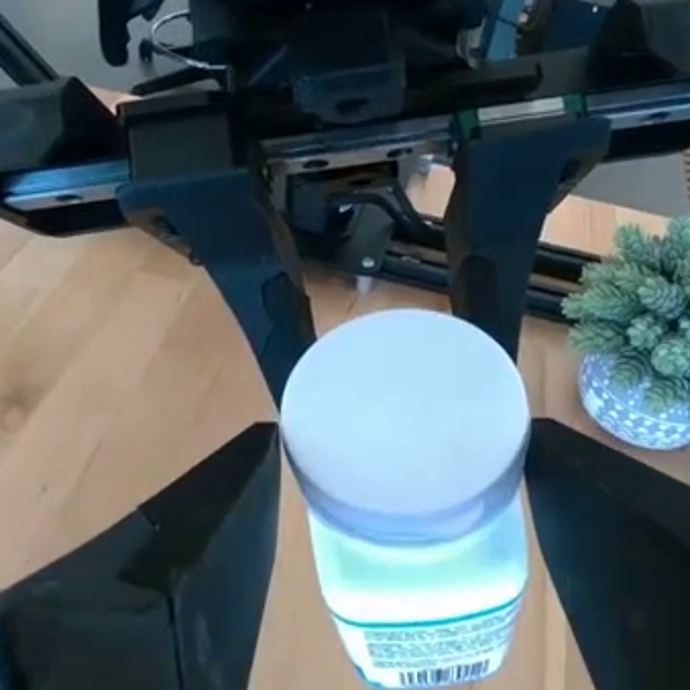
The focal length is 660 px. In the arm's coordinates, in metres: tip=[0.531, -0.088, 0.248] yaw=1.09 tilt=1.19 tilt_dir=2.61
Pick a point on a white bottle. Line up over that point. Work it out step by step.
White bottle: pixel (406, 412)
Going straight down, the gripper lands at: (415, 458)
Gap right in the image ≈ -0.004 m
Gap up in the image ≈ -0.001 m
Image right, in the arm's axes = (cos(yaw), sin(yaw)) = (cos(1.09), sin(1.09)) = (0.462, 0.887)
Image up, in the arm's axes = (-sin(yaw), cos(yaw)) = (-0.887, 0.462)
Move = gap right × image right + gap up × image up = -0.004 × (0.462, 0.887) + (-0.001) × (-0.887, 0.462) = (-0.001, -0.004) m
Target = tip + move = (0.531, -0.088) + (-0.001, -0.004) = (0.530, -0.092) m
Length of the move = √((-0.001)² + (-0.004)²) = 0.004 m
Lined up before moving (within 0.02 m)? 0.004 < 0.02, so yes
